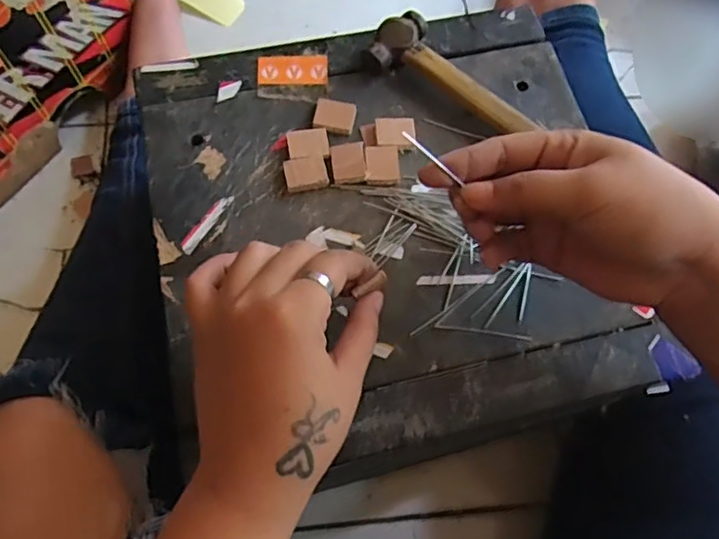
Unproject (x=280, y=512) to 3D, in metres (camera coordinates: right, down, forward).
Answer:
(-0.032, 0.098, 0.238)

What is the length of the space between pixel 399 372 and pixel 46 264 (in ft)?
1.292

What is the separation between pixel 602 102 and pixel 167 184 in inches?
17.01

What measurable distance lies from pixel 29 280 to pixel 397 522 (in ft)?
1.289

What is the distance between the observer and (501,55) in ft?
1.320

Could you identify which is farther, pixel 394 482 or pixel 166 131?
pixel 394 482

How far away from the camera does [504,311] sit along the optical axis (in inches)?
13.13

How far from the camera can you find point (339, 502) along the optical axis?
477mm

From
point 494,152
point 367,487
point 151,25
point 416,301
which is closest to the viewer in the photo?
point 494,152

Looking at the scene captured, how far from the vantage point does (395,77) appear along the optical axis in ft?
1.289

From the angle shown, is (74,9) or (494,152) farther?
(74,9)

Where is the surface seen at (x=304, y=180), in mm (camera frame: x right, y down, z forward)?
(-33, -53, 354)

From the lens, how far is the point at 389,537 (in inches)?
18.65

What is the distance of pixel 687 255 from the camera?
0.238 metres

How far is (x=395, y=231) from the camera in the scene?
349mm

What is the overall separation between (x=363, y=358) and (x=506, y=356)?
3.64 inches

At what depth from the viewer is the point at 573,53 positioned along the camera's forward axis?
59.0 cm

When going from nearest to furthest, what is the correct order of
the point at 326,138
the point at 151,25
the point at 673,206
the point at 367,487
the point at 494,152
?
the point at 673,206, the point at 494,152, the point at 326,138, the point at 367,487, the point at 151,25

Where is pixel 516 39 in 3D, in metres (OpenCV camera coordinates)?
(0.108, -0.158, 0.406)

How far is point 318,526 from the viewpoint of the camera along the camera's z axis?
18.46 inches

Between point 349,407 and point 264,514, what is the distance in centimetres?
5.6

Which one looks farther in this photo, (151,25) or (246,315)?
(151,25)

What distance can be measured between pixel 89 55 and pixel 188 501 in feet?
1.577
